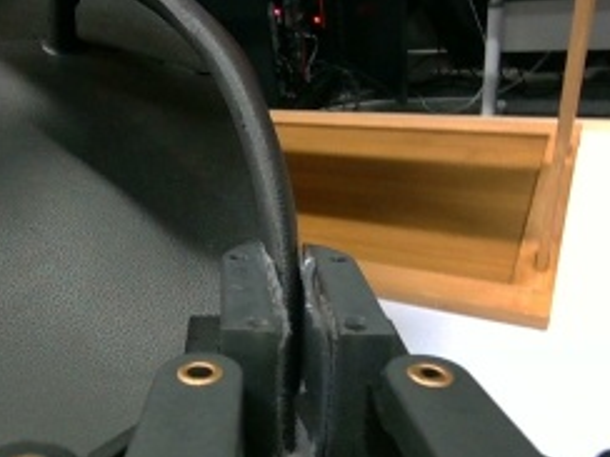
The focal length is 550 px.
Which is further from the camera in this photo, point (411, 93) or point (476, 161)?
point (411, 93)

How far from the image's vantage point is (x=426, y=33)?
2.196 m

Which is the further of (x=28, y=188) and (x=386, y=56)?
(x=386, y=56)

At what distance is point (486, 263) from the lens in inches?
12.63

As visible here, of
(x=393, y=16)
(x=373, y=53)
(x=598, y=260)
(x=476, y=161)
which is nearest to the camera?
(x=598, y=260)

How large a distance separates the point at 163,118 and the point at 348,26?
6.987 ft

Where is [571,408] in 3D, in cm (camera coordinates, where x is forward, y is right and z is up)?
(24.4, 11.3, -7.8)

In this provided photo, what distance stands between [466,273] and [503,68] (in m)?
1.893

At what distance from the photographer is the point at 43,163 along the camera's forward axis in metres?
0.174

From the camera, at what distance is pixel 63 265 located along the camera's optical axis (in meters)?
0.162

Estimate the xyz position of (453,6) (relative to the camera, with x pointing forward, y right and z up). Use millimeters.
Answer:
(2084, 529, 804)

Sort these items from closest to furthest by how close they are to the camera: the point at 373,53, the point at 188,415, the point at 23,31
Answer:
1. the point at 188,415
2. the point at 23,31
3. the point at 373,53

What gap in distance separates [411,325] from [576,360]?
0.076 m

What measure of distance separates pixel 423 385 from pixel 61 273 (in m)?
0.128

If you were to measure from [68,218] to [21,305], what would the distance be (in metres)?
0.031

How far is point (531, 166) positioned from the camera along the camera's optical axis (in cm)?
40.3

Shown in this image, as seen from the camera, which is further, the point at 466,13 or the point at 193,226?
the point at 466,13

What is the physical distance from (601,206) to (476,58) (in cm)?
193.4

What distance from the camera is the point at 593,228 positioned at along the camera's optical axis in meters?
0.346

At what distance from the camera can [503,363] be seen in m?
0.268

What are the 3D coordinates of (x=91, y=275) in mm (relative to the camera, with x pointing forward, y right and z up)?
(160, -66, -15)

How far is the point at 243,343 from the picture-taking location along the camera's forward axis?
0.253 feet

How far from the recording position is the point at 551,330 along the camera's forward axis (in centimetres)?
28.2
